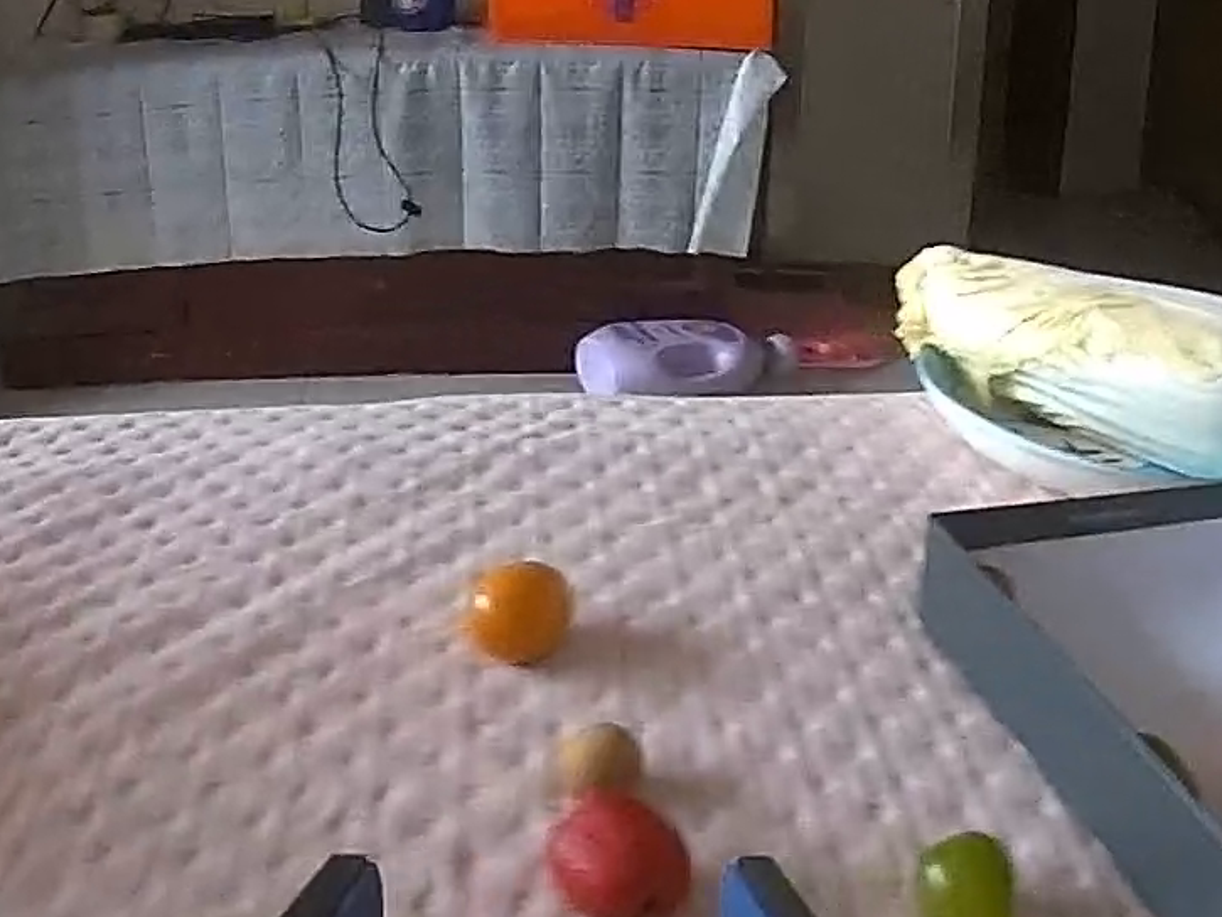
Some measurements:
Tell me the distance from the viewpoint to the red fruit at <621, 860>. approx. 30.0cm
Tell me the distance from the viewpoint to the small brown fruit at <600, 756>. approx. 34.7cm
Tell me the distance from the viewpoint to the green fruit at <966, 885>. approx. 29.6cm
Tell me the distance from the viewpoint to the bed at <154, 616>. approx. 43.4cm
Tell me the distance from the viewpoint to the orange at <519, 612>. approx. 40.5cm
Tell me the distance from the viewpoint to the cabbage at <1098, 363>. approx. 52.9cm
